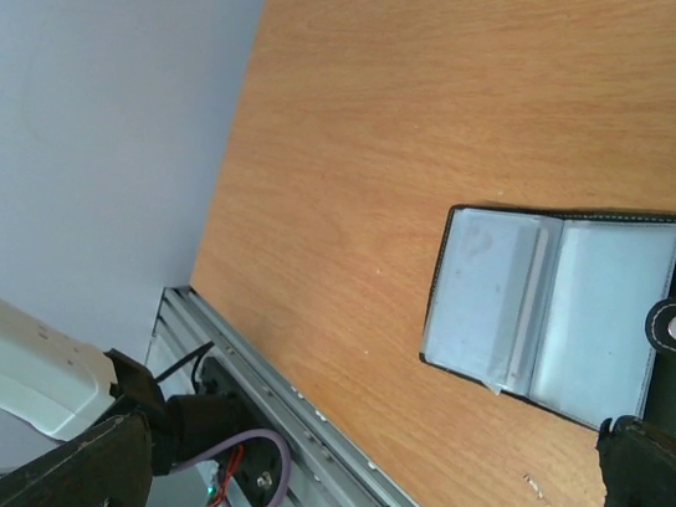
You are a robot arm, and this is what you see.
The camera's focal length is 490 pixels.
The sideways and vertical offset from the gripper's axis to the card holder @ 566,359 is 3.7 inches to the right and 2.8 inches down.
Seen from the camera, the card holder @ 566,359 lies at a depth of 9.3 inches.
